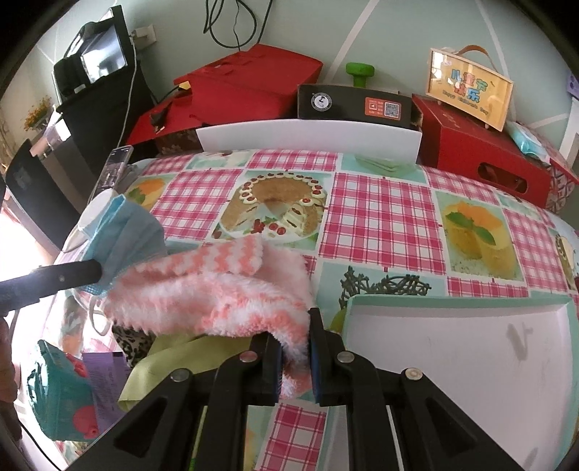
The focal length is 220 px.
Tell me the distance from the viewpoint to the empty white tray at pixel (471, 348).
The empty white tray at pixel (471, 348) sits about 12.6 cm away.
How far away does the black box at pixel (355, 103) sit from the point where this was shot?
About 26.8 cm.
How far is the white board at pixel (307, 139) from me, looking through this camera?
32.5 cm.
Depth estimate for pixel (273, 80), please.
30.1 cm from the camera.
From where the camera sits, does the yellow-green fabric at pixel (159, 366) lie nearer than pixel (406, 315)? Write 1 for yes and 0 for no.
1
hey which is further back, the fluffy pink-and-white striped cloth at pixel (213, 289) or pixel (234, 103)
Looks like pixel (234, 103).
